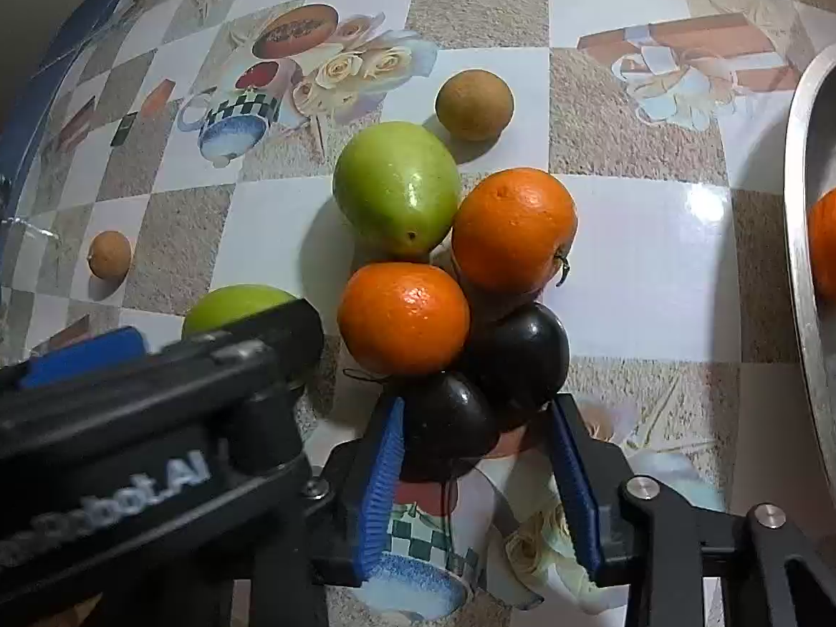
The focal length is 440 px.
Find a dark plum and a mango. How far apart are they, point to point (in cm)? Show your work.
Dark plum: at (438, 432), depth ≈ 11.6 cm
Mango: at (397, 188), depth ≈ 11.1 cm
Offset in the image plane ≈ 6.6 cm
Depth offset = 11.6 - 11.1 = 0.5 cm
Total distance = √(offset in the image plane² + depth offset²) = √(6.6² + 0.5²) = 6.6 cm
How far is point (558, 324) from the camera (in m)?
0.119
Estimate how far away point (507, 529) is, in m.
0.122
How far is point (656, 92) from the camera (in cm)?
14.9
